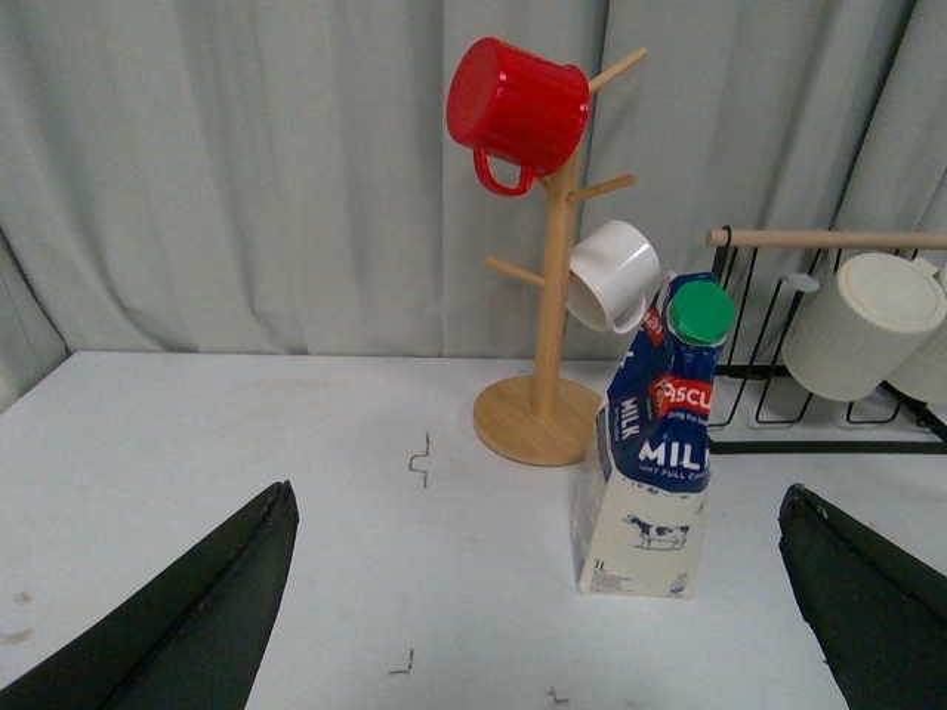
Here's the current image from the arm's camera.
Prompt: Do I correct left or right to get aligned with the cup located at (613, 266)?
Response: right

Prompt: How far forward, along the gripper's axis, is the cup located at (613, 266) from the tips of the jaws? Write numbers in words.
Response: thirty-six centimetres

